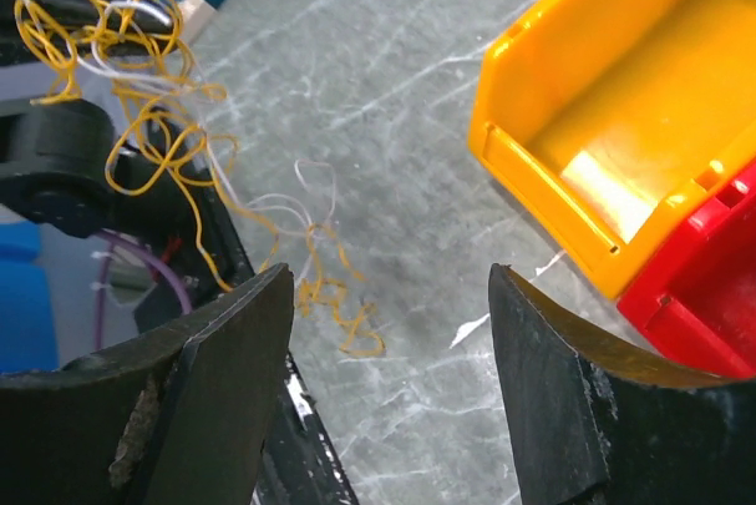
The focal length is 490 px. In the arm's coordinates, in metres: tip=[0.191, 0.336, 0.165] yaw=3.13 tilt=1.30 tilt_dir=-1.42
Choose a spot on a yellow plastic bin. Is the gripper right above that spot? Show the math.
Yellow plastic bin: at (643, 81)
Where the gripper would land: (533, 336)
Error right in the picture ≈ 0.077 m
Error up in the picture ≈ 0.137 m
Picture right, in the arm's axes = (cos(yaw), sin(yaw)) = (cos(3.13), sin(3.13)) = (-1.000, 0.012)
Picture up, in the arm's axes = (-sin(yaw), cos(yaw)) = (-0.012, -1.000)
Move = error right × picture right + error up × picture up = 0.077 × (-1.000, 0.012) + 0.137 × (-0.012, -1.000) = (-0.079, -0.136) m
New position = tip + move = (0.191, 0.336) + (-0.079, -0.136) = (0.112, 0.200) m
Length of the move = √((-0.079)² + (-0.136)²) = 0.157 m
Lined up (within 0.02 m)? 0.157 ≥ 0.02, so no
